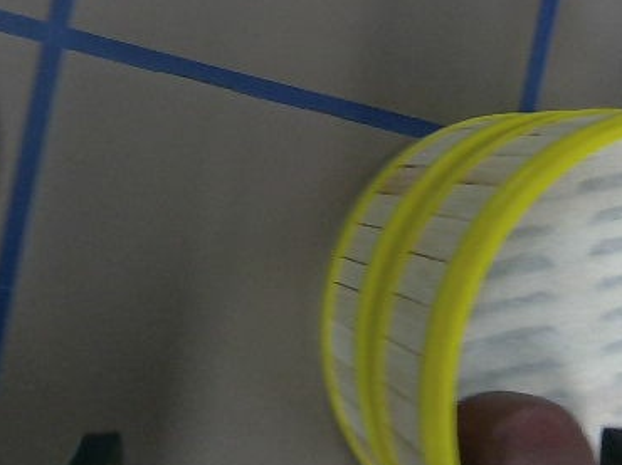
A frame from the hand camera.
* **the point at column 279, row 432 depth:** 396 millimeters
* **viewer distance to the point at column 36, row 113:** 354 millimeters
* **direct distance the point at column 389, row 0–the point at column 387, row 232:** 131 millimeters
* **nearer of the point at column 142, row 193 and the point at column 565, row 31:** the point at column 142, row 193
* **which farther the point at column 463, row 418 vs the point at column 389, row 0:** the point at column 389, row 0
* **distance from camera to the point at column 387, row 232:** 348 millimeters
